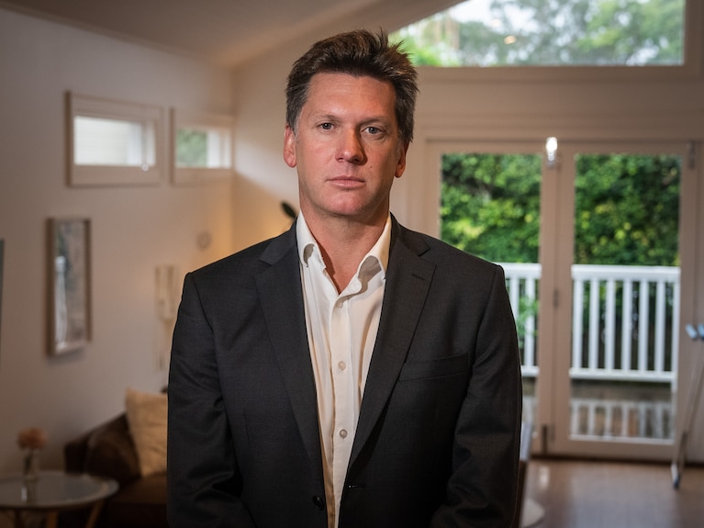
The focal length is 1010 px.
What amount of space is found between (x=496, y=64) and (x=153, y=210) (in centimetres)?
248

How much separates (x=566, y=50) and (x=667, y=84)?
680 millimetres

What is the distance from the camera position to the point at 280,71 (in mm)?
6907

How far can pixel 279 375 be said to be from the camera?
1.61 m

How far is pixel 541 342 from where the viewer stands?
678 centimetres

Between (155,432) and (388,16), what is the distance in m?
3.40

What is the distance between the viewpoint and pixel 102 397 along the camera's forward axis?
527 cm

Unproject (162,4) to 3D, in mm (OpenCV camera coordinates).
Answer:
(-951, -1301, 5052)

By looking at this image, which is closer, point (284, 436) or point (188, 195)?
point (284, 436)

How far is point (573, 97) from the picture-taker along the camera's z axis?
21.6 feet

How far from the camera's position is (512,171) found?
6756 mm

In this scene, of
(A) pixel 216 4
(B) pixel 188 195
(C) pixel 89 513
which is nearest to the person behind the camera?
(C) pixel 89 513

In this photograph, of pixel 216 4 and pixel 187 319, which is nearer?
pixel 187 319

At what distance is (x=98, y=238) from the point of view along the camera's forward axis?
5160 mm

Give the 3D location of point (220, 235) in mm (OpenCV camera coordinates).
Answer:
(-903, -196, 6947)

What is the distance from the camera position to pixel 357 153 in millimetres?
1561

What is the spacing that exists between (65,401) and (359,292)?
3567mm

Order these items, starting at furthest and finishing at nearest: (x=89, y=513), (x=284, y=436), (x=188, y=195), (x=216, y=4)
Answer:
(x=188, y=195) > (x=216, y=4) > (x=89, y=513) > (x=284, y=436)

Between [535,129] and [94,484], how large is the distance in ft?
12.3

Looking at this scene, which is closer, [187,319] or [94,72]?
[187,319]

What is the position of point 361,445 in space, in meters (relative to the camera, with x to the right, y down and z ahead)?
(0.01, 0.28, 1.58)

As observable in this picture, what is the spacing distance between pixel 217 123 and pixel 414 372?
538 cm

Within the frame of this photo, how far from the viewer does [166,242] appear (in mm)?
6034
